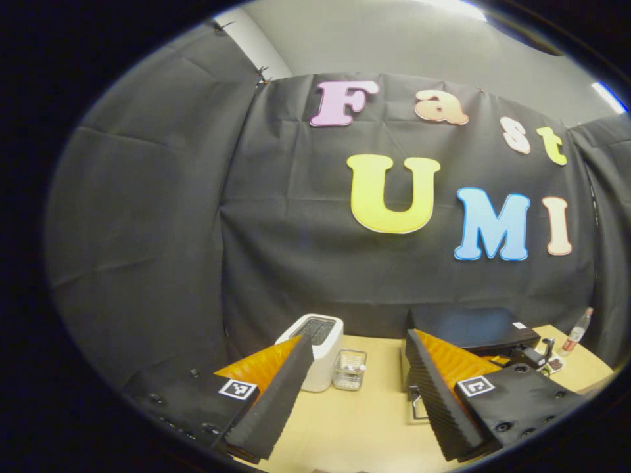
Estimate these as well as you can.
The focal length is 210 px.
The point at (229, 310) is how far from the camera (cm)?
80.9
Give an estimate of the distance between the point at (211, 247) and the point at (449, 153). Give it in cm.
99.3
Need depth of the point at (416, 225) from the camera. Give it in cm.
67.3
